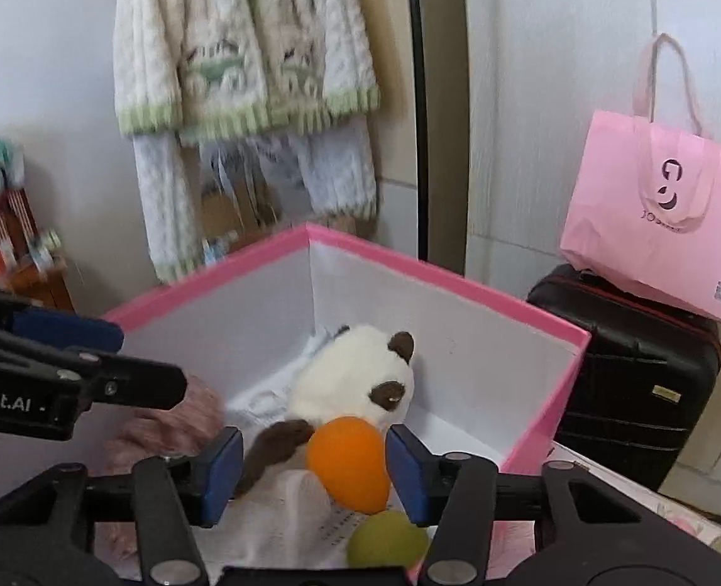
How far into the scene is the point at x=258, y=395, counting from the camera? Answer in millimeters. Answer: About 331 millimeters.
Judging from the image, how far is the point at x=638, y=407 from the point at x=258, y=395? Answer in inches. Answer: It comes to 23.3 inches.
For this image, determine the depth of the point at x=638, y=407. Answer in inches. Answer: About 24.4 inches from the camera.
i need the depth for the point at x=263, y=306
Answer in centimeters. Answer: It's about 31.5 centimeters away.
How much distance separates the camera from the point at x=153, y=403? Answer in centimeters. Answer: I'd say 15.7 centimeters.
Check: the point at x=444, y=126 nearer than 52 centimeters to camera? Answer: no
